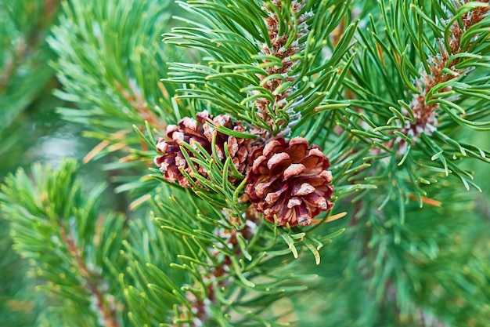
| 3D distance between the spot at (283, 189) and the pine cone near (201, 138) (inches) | 1.7 |
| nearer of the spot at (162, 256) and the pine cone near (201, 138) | pine cone near (201, 138) |
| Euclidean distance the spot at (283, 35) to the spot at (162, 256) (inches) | 6.0 |
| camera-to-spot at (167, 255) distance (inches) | 14.7 |
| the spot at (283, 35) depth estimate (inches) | 11.0 |
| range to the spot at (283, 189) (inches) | 11.3 |
